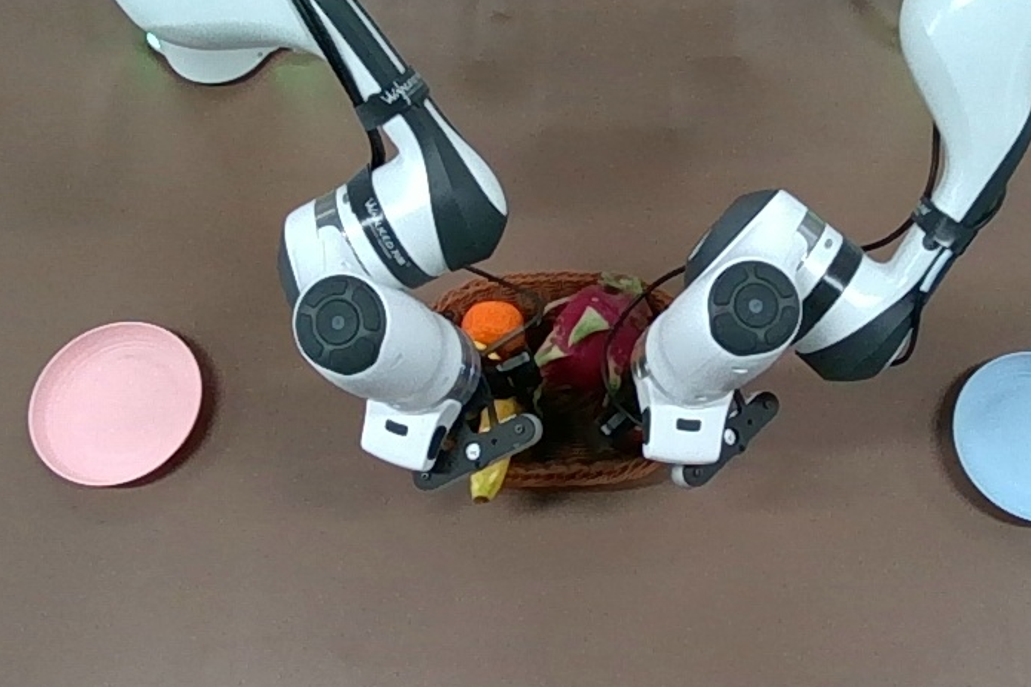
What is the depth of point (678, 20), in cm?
131.1
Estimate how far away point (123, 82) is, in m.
1.291
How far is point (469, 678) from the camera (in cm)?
102.6
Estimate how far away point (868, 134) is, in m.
1.255
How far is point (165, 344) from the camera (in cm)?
114.8
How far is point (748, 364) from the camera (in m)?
0.704
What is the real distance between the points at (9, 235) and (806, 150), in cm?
100.3
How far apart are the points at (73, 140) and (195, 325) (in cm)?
32.7
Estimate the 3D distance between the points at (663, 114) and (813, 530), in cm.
55.7
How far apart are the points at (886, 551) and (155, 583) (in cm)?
79.7
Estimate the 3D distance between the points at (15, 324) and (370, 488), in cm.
49.2
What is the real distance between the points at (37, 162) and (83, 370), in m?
0.310
